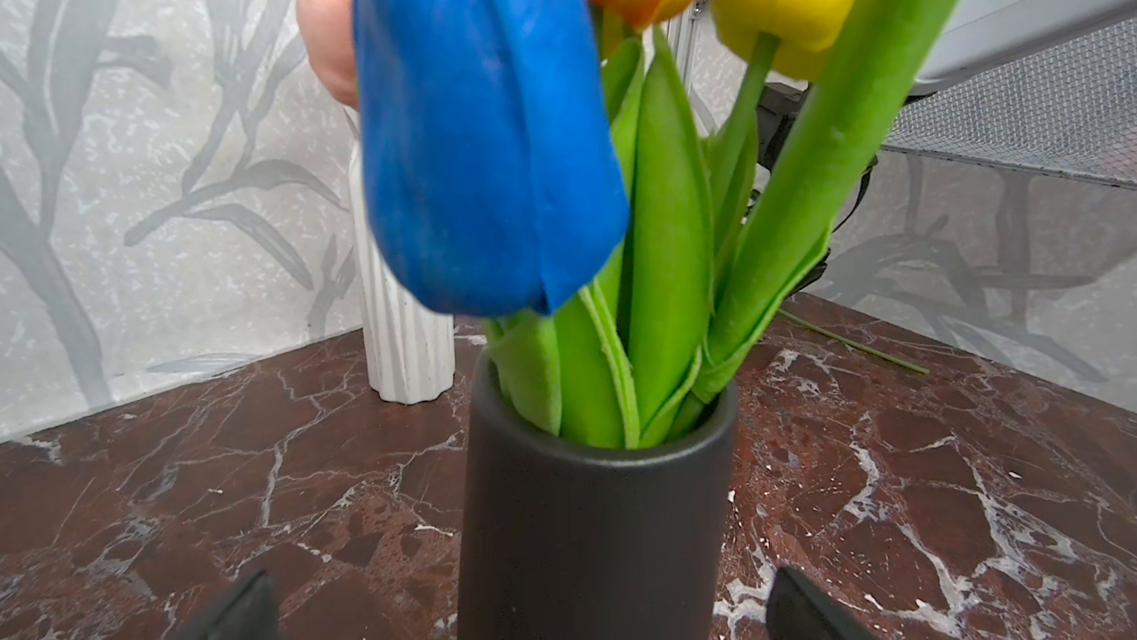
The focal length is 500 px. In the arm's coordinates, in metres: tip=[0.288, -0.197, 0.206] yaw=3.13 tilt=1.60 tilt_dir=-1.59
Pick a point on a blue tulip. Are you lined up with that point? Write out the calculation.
Blue tulip: pixel (497, 203)
Where the gripper would land, going straight down: (517, 601)
Error right in the picture ≈ -0.003 m
Error up in the picture ≈ -0.013 m (as if seen from straight overhead; perspective puts the point's pixel above the landing spot)
Picture right, in the arm's axes = (cos(yaw), sin(yaw)) = (cos(3.13), sin(3.13)) = (-1.000, 0.012)
Picture up, in the arm's axes = (-sin(yaw), cos(yaw)) = (-0.012, -1.000)
Move = error right × picture right + error up × picture up = -0.003 × (-1.000, 0.012) + (-0.013) × (-0.012, -1.000) = (0.003, 0.013) m
Goal = tip + move = (0.288, -0.197) + (0.003, 0.013) = (0.291, -0.184) m
Distance to move = √(0.003² + 0.013²) = 0.013 m
Lined up (within 0.02 m)? 0.013 < 0.02, so yes
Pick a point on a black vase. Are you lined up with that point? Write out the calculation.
Black vase: pixel (591, 542)
Where the gripper would land, going straight down: (517, 601)
Error right in the picture ≈ 0.017 m
Error up in the picture ≈ 0.017 m
Picture right, in the arm's axes = (cos(yaw), sin(yaw)) = (cos(3.13), sin(3.13)) = (-1.000, 0.012)
Picture up, in the arm's axes = (-sin(yaw), cos(yaw)) = (-0.012, -1.000)
Move = error right × picture right + error up × picture up = 0.017 × (-1.000, 0.012) + 0.017 × (-0.012, -1.000) = (-0.017, -0.017) m
Goal = tip + move = (0.288, -0.197) + (-0.017, -0.017) = (0.271, -0.214) m
Distance to move = √((-0.017)² + (-0.017)²) = 0.024 m
Lined up (within 0.02 m)? 0.024 ≥ 0.02, so no
